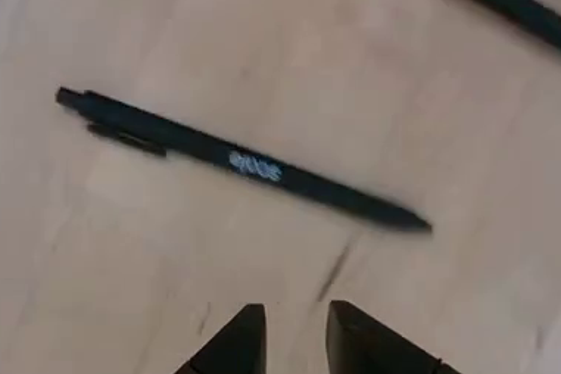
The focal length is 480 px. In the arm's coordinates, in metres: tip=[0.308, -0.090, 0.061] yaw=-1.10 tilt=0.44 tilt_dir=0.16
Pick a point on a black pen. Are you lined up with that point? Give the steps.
Black pen: at (121, 121)
Where the gripper would land: (242, 306)
Gap right in the image ≈ -0.045 m
Gap up in the image ≈ 0.067 m
Image right, in the arm's axes = (cos(yaw), sin(yaw)) = (cos(-1.10), sin(-1.10)) = (0.454, -0.891)
Image up, in the arm's axes = (-sin(yaw), cos(yaw)) = (0.891, 0.454)
Move = gap right × image right + gap up × image up = -0.045 × (0.454, -0.891) + 0.067 × (0.891, 0.454) = (0.039, 0.071) m
New position = tip + move = (0.308, -0.090) + (0.039, 0.071) = (0.347, -0.019) m
Distance to move = √(0.039² + 0.071²) = 0.081 m
Lined up (within 0.02 m)? 0.081 ≥ 0.02, so no
